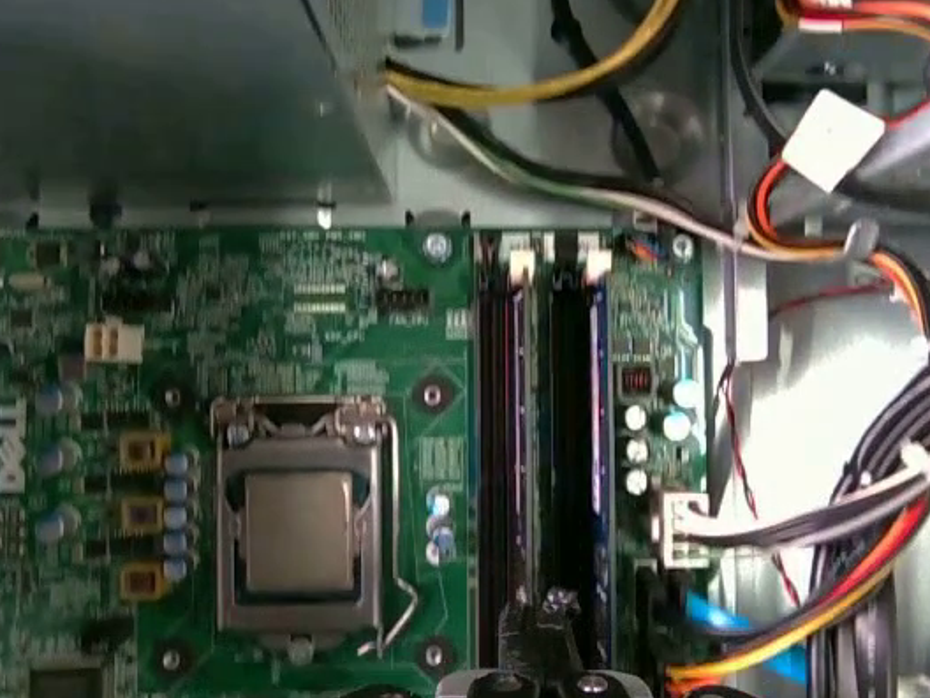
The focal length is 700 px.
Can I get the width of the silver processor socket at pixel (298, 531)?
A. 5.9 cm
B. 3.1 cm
B. 3.1 cm
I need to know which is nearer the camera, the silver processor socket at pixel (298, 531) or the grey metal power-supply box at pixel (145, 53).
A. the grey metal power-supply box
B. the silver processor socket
A. the grey metal power-supply box
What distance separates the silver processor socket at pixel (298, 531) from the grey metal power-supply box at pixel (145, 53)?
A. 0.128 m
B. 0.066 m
A. 0.128 m
